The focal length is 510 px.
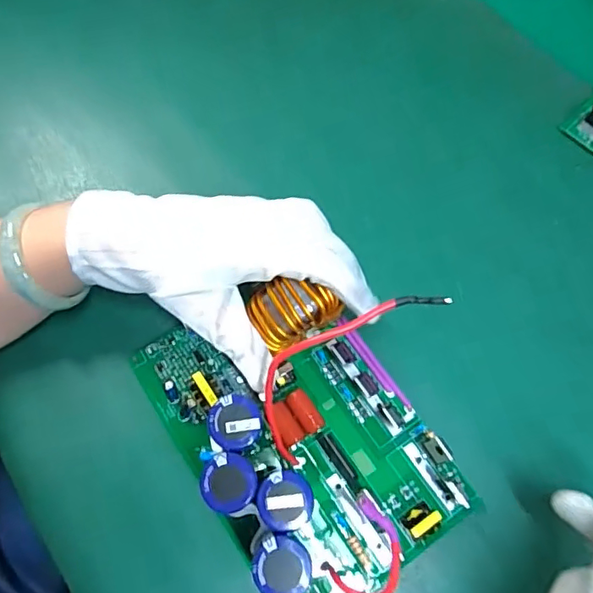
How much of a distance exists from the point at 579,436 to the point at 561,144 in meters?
0.222

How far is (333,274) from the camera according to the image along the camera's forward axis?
292 mm

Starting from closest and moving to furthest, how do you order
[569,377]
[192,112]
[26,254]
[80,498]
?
[26,254] < [80,498] < [569,377] < [192,112]

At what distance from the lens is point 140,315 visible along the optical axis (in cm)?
35.2

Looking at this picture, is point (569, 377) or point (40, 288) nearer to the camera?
point (40, 288)

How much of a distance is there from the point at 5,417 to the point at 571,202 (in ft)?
1.412

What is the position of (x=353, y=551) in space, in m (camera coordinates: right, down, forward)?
(0.032, 0.148, 0.306)

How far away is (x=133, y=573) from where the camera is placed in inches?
12.03

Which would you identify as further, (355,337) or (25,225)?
(355,337)

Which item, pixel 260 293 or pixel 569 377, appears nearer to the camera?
pixel 260 293

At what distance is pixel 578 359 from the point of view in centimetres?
36.4

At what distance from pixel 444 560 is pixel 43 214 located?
0.316 metres

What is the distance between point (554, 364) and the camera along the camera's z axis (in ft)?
1.192

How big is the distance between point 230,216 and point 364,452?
16.8 centimetres

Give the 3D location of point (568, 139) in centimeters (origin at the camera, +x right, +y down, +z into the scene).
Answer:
(21.1, -12.4, 41.6)

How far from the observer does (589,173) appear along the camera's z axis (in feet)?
1.330

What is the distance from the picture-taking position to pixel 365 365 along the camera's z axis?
1.128 feet

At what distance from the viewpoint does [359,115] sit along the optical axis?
421 millimetres

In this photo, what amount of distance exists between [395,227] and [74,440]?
0.270 meters

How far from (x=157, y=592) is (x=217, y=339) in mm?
153

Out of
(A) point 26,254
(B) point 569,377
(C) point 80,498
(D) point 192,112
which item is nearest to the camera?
(A) point 26,254

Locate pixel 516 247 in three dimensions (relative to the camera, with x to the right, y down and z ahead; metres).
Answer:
(0.159, -0.036, 0.384)

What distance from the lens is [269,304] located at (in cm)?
30.2
